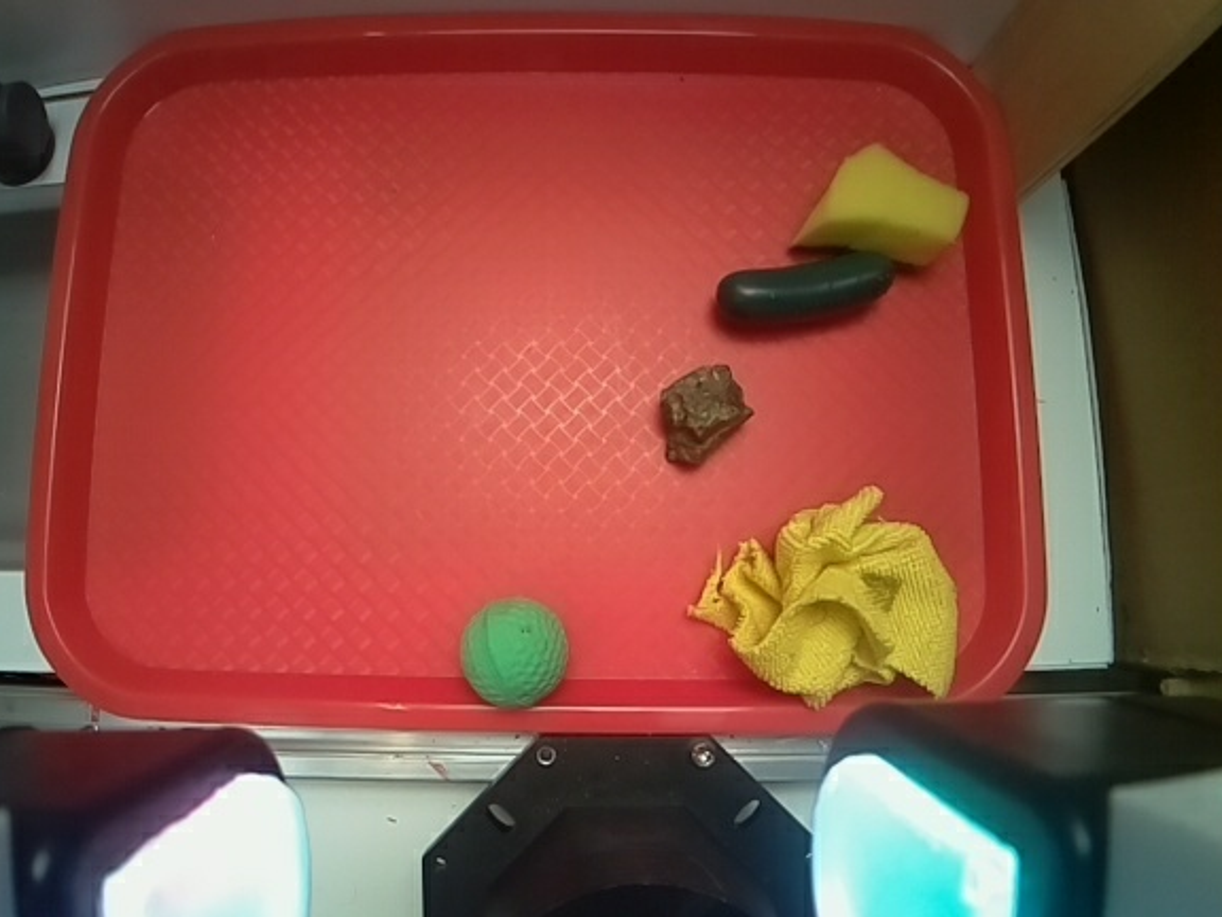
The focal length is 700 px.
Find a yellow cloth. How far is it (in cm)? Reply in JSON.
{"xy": [836, 601], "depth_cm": 25.4}
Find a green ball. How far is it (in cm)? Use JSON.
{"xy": [516, 650], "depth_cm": 25.3}
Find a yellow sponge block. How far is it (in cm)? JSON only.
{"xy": [881, 204], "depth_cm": 26.6}
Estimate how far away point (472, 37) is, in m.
0.299
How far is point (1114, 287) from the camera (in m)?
0.286
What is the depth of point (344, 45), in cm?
30.2
